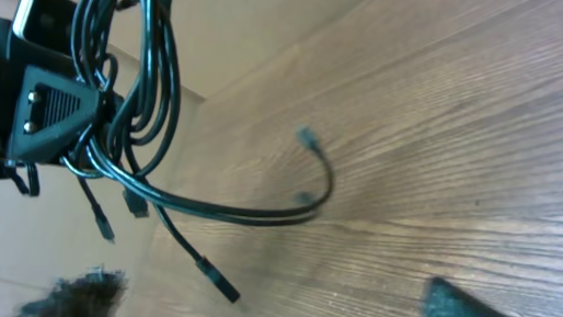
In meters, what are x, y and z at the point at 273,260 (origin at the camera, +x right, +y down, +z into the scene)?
(-0.012, 0.144, 0.502)

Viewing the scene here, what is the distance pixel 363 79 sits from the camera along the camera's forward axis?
1.652 feet

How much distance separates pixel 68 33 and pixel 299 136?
1.202ft

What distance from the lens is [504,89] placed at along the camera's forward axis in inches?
13.07

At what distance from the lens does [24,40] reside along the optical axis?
0.830 feet

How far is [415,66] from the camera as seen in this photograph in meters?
0.433

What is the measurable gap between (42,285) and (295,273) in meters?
0.680

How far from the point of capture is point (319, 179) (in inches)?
19.42

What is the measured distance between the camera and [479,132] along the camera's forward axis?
335mm

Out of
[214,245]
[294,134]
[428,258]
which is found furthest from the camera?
[214,245]

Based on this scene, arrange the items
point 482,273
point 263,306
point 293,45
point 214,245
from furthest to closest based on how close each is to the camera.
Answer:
1. point 293,45
2. point 214,245
3. point 263,306
4. point 482,273

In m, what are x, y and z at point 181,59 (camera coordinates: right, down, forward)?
(-0.254, -0.249, 0.894)

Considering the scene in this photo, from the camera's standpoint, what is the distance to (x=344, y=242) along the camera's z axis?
16.18 inches

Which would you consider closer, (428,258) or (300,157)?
(428,258)

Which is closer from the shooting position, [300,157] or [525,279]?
[525,279]

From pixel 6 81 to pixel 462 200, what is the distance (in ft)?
1.219

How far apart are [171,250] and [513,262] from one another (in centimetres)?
71.0

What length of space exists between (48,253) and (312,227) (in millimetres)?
695

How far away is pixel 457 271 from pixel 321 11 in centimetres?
49.5

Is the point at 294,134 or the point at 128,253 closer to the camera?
the point at 294,134

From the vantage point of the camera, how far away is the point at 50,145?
0.231 meters

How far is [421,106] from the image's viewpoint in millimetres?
402

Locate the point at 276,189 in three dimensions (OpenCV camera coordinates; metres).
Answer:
(-0.008, 0.049, 0.566)
